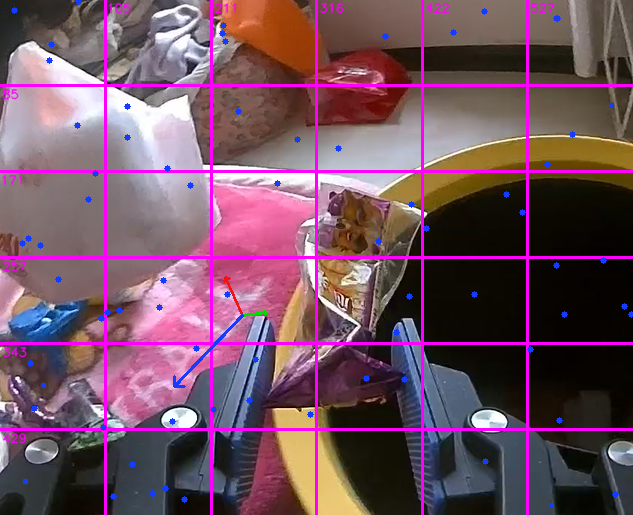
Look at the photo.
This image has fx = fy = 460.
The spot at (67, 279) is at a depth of 0.108 meters.
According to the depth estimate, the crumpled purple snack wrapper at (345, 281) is 0.122 meters from the camera.
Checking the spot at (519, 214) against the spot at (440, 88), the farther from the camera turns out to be the spot at (440, 88).
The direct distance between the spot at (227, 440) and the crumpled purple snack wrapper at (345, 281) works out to 0.056 meters.
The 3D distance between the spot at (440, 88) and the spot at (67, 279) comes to 1.498 meters.
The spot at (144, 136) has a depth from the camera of 0.096 meters.
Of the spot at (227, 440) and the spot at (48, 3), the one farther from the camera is the spot at (48, 3).
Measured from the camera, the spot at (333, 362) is 0.108 meters away.
